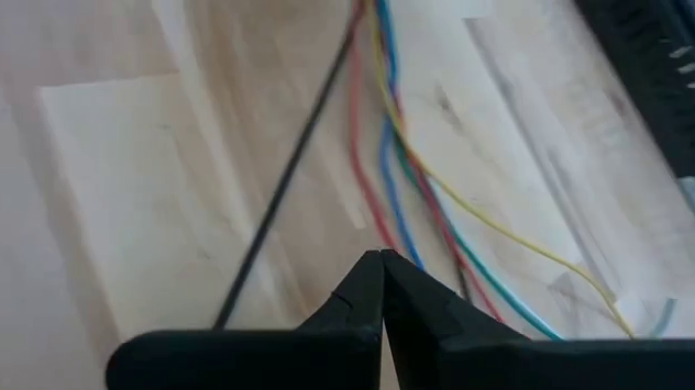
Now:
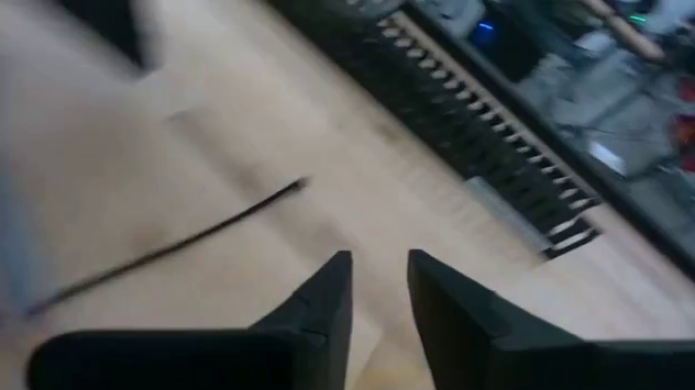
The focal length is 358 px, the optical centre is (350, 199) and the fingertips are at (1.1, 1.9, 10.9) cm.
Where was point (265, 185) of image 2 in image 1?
[519, 104]
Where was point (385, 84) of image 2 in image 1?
[636, 54]
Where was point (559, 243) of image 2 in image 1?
out of view
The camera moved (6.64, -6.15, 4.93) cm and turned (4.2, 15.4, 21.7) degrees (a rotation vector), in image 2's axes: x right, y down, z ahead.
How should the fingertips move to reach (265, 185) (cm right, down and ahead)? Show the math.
Same point in image 1: (519, 104)
Lens distortion: small
With the camera's turn undone = (519, 104) rotated by (-4.2, -15.4, -21.7) degrees = (375, 103)
Disparity in x = 375 - 265 = 110 px
Pixels from centre = 375 - 350 = 25 px
Depth = (focal length * move right - pixels from centre * move ahead) / disparity = (358 * 6.64 - 25 * 4.93) / 110 = (2377.12 - 123.25) / 110 = 2253.87 / 110 = 20.5 cm
Right of the camera = (x - centre x) * depth / focal length = (265 - 350) * 20.5 / 358 = -4.9 cm
Down from the camera = (y - centre y) * depth / focal length = (185 - 199) * 20.5 / 358 = -0.8 cm
Offset = (right, down, depth) - fingertips = (-4.9, -0.8, 20.5) - (1.1, 1.9, 10.9) = (-6.0, -2.7, 9.6) cm
Would the fingertips close on that exact spot? no
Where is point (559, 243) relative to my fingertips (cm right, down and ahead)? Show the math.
Same point in image 1: out of view, so can't triangulate
Estimated depth ~ 29.8 cm
Right of the camera ~ 17.6 cm
Down from the camera ~ 3.7 cm
Offset = (right, down, depth) - fingertips = (17.6, 3.7, 29.8) - (1.1, 1.9, 10.9) = (16.5, 1.8, 18.9) cm
Would the fingertips close on that exact spot? no
